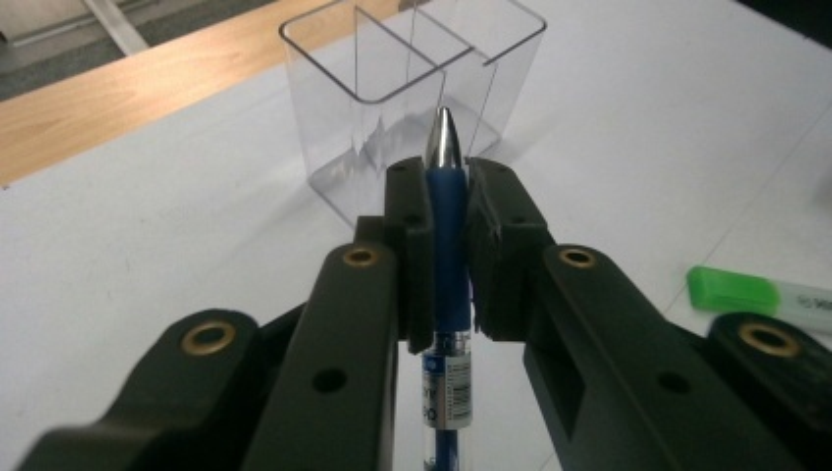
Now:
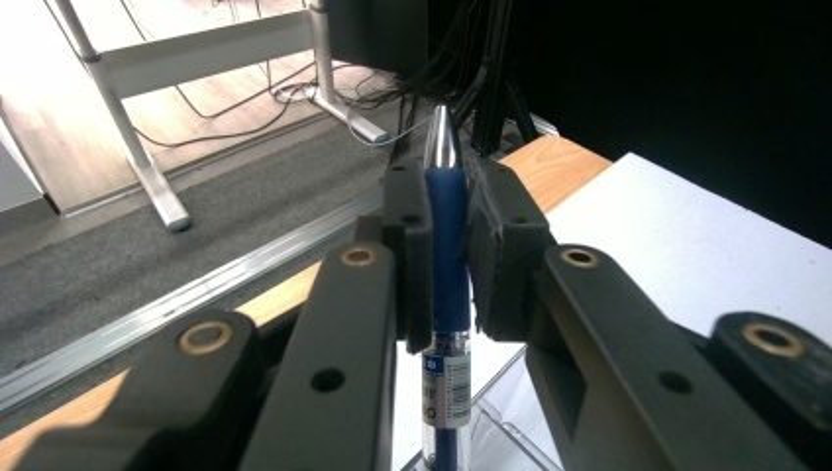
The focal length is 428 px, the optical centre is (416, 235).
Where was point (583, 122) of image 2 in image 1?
out of view
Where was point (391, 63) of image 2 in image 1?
out of view
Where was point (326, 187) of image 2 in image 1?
hidden
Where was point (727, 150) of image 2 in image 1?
out of view
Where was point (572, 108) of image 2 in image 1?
out of view
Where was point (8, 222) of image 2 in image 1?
out of view
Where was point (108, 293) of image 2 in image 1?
hidden
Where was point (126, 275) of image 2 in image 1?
hidden
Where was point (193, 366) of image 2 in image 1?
on the gripper
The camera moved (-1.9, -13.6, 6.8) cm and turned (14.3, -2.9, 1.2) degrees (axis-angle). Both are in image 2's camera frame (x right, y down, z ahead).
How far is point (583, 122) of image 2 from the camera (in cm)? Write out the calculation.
In image 1: out of view, so can't triangulate
Depth by eye: about 129.3 cm
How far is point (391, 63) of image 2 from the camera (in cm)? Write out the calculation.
In image 1: out of view, so can't triangulate
Depth by eye: about 185.0 cm
